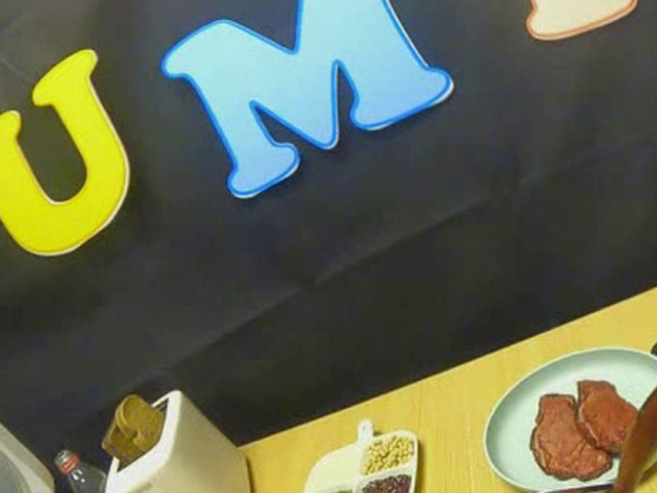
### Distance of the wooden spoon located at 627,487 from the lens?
About 22.0 cm from the camera.

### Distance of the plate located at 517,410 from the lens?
About 50.1 cm from the camera.

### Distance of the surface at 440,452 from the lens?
About 52.9 cm from the camera.

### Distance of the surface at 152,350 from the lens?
About 85.4 cm from the camera.

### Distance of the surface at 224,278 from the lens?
About 81.0 cm from the camera.

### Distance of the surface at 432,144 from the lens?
About 70.8 cm from the camera.

